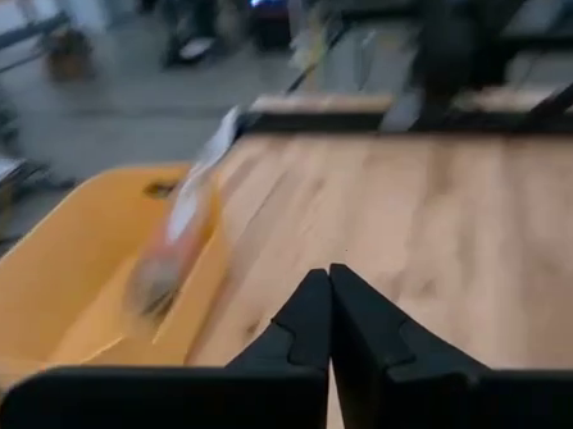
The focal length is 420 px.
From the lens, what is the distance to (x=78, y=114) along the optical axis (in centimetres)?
394.8

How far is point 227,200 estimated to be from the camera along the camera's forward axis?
26.07 inches

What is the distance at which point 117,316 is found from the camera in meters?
0.491

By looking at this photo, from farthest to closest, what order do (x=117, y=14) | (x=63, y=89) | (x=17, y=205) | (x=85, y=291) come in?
(x=117, y=14)
(x=63, y=89)
(x=17, y=205)
(x=85, y=291)

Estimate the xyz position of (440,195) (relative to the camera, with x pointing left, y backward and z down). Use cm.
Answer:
(-21.4, -57.6, -2.7)

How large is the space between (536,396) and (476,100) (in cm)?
83.0

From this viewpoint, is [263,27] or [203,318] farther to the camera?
[263,27]

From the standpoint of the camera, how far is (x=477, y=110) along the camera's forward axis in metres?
0.709

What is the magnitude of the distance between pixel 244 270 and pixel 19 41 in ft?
16.177

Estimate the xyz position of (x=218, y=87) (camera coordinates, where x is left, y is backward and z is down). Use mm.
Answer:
(635, -3904, -1187)

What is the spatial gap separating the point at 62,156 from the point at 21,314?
322.2 cm

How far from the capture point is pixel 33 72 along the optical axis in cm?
483.8

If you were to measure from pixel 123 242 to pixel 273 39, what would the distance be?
13.797ft

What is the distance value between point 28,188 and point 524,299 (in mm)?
3182

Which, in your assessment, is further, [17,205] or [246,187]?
[17,205]

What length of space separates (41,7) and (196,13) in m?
1.617

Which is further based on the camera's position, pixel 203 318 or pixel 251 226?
pixel 251 226

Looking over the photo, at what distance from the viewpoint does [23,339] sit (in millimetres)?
416

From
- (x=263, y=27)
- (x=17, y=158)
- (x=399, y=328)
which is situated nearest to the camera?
(x=399, y=328)

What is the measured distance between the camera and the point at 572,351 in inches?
14.34

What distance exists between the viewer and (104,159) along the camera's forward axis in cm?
306.2

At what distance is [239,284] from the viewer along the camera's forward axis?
1.662 ft

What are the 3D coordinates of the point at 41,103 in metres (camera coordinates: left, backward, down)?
(2.620, -4.440, -1.192)
